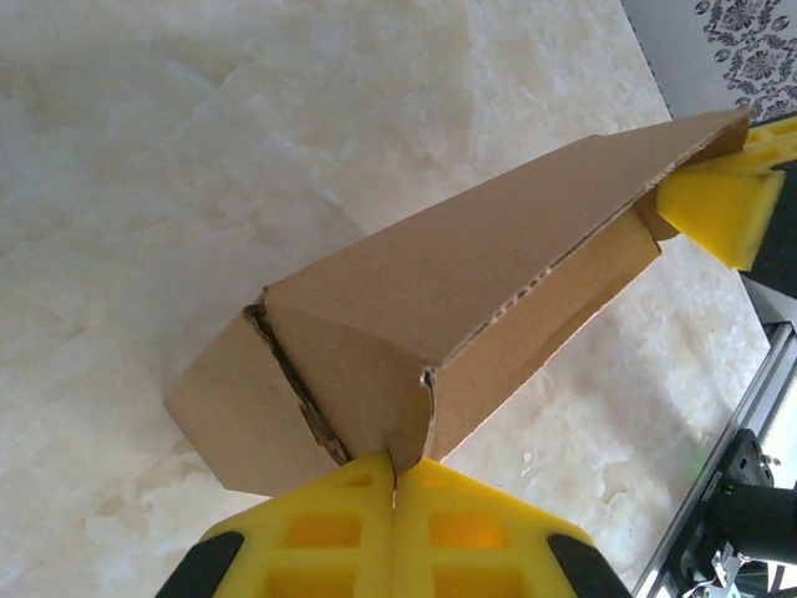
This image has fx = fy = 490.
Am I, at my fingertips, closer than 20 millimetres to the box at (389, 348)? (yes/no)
No
